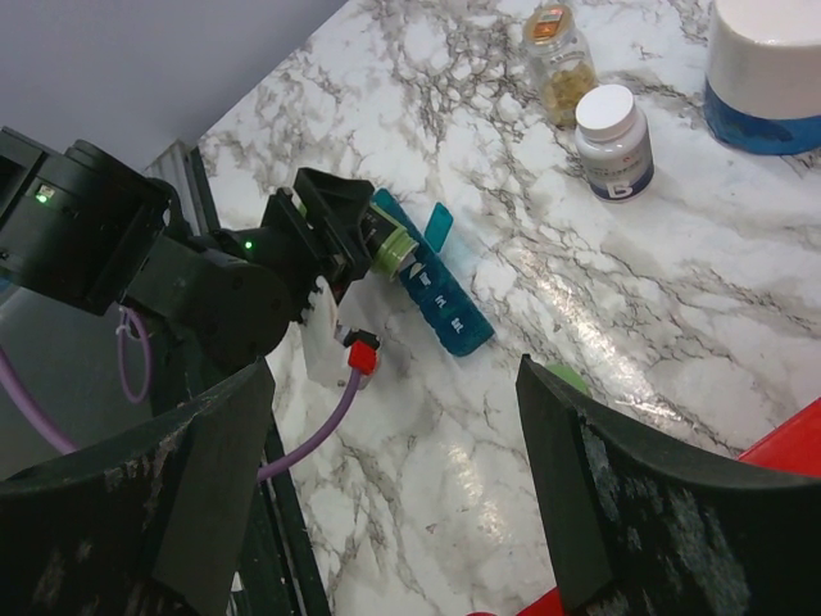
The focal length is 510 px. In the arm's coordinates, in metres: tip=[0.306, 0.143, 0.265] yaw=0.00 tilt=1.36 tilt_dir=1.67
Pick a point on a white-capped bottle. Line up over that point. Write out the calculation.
White-capped bottle: pixel (611, 131)
Where the gripper would land: (570, 481)
Gap right in the picture: about 0.079 m
Gap up in the picture: about 0.212 m
Picture right, in the arm's axes = (cos(yaw), sin(yaw)) = (cos(0.00), sin(0.00)) = (1.000, 0.000)
Picture up, in the arm's axes = (-sin(yaw), cos(yaw)) = (0.000, 1.000)
Move = gap right * picture right + gap up * picture up = 0.079 * (1.000, 0.000) + 0.212 * (0.000, 1.000) = (0.079, 0.212) m
Target = tip + move = (0.306, 0.143) + (0.079, 0.212) = (0.385, 0.355) m
Length of the move = sqrt(0.079^2 + 0.212^2) = 0.226 m
Lined up before moving (within 0.02 m)? 0.226 >= 0.02, so no
